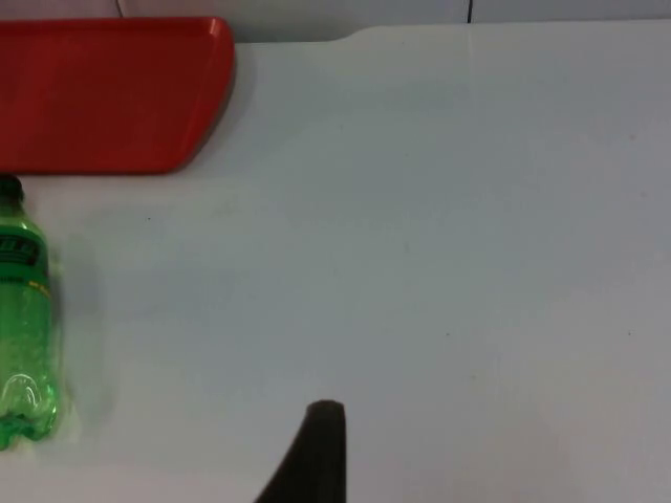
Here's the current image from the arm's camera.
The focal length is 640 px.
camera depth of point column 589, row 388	42.6 centimeters
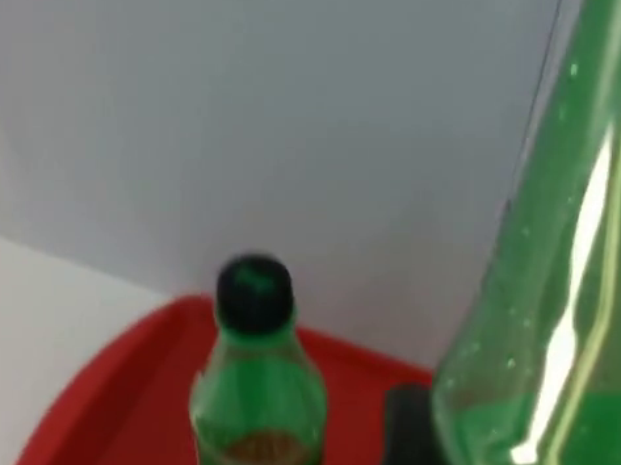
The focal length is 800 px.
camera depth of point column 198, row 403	34.7 centimeters
